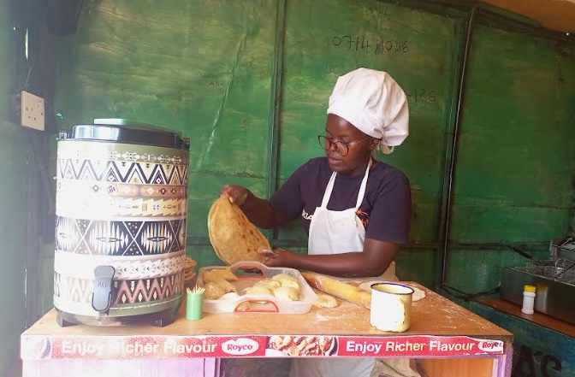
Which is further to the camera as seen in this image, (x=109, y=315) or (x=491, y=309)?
(x=491, y=309)

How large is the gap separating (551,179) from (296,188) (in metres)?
1.90

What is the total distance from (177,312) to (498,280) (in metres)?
2.45

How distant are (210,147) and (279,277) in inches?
41.2

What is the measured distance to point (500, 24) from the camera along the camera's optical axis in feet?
8.37

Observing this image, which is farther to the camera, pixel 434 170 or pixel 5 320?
pixel 434 170

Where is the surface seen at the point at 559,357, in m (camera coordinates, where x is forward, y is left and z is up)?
(2.16, -1.44, -0.90)

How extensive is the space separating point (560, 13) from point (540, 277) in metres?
1.56

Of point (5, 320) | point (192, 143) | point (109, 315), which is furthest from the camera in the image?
point (192, 143)

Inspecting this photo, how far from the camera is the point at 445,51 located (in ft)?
8.05

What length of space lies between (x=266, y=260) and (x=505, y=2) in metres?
2.12

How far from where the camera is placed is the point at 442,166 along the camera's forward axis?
2531mm

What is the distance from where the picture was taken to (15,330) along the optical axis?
1.65 metres

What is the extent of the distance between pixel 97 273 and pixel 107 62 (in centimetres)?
144

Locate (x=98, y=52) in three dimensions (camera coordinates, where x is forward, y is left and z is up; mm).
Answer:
(1914, 883, 637)

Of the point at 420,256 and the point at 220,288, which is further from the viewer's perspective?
the point at 420,256

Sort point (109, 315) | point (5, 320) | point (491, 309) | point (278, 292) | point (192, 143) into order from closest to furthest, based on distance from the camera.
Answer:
point (109, 315)
point (278, 292)
point (5, 320)
point (192, 143)
point (491, 309)

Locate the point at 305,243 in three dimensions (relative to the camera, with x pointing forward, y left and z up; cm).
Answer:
(229, -10, -31)

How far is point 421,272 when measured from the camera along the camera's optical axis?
256 cm

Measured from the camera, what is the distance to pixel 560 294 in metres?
2.29

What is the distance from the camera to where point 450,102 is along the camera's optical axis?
249cm

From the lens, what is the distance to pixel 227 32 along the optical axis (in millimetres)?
2076

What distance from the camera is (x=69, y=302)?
83 centimetres
